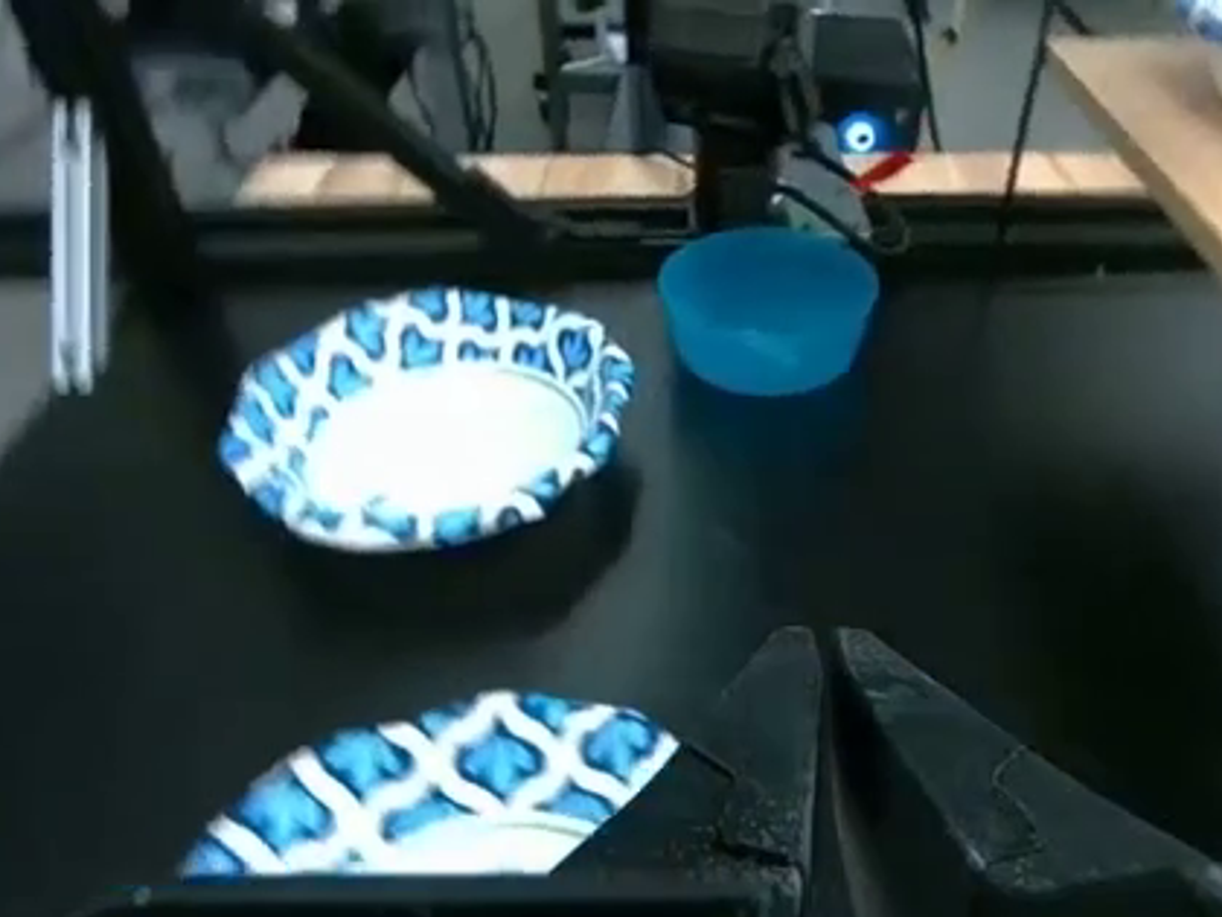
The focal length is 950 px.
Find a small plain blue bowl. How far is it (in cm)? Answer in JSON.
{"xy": [766, 289], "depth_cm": 53.8}
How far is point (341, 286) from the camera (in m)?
0.58
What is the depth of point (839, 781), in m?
0.09
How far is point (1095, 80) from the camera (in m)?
0.45
